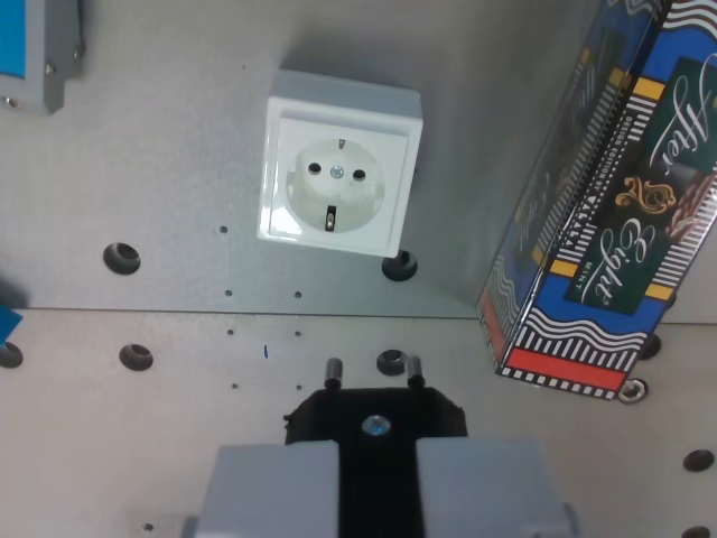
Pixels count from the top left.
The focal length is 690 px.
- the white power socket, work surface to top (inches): 2
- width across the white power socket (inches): 2
